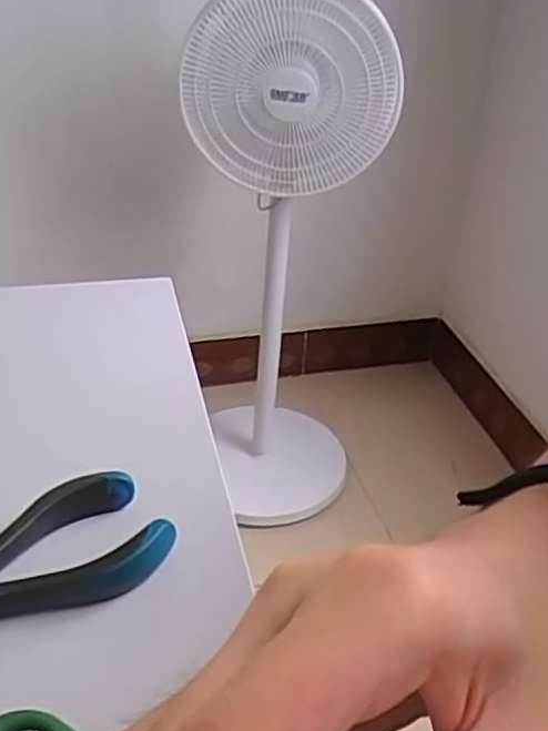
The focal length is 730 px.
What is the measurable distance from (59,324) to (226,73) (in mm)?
737

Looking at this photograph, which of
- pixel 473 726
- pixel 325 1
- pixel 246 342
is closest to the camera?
pixel 473 726

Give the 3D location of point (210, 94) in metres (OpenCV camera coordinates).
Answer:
(-0.096, -0.406, 1.091)

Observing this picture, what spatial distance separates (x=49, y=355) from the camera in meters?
0.484

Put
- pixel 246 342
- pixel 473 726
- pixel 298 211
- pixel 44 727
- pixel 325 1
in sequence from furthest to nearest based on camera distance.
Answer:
pixel 246 342
pixel 298 211
pixel 325 1
pixel 44 727
pixel 473 726

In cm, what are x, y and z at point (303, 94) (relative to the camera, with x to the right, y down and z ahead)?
(4.4, -40.3, 108.1)

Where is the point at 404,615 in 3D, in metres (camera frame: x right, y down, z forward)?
(0.022, 0.042, 0.125)

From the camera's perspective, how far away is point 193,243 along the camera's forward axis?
1646 millimetres

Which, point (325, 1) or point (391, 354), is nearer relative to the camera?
point (325, 1)

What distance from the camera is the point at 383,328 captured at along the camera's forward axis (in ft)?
6.136

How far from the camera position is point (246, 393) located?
173.5 cm

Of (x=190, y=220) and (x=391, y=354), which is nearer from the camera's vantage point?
(x=190, y=220)

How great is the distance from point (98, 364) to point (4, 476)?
117 millimetres

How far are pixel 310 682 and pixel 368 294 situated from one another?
1.613 metres

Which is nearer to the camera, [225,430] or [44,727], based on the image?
[44,727]

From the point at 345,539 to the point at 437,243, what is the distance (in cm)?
68.2

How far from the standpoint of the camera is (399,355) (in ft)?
6.261

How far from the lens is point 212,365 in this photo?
1.779 metres

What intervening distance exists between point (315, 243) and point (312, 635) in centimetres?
128.3

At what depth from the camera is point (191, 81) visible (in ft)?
3.518

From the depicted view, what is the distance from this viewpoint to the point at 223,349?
1.767 m

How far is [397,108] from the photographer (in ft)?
3.574

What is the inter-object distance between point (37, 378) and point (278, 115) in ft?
2.458
